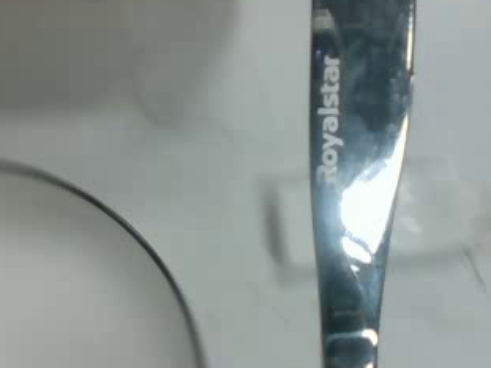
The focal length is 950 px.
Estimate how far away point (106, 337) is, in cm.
38.1
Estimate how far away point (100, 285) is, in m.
0.381
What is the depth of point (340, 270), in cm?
17.6
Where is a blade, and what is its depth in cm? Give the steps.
Location: (360, 112)
Endpoints: (311, 126), (408, 127)
Size in the image = √((408 - 311)² + (127 - 126)²) = 97 px
Physical size ≈ 1.7 cm
Depth = focal length × physical size / size in the image = 950 × 1.7 / 97 = 16.6 cm
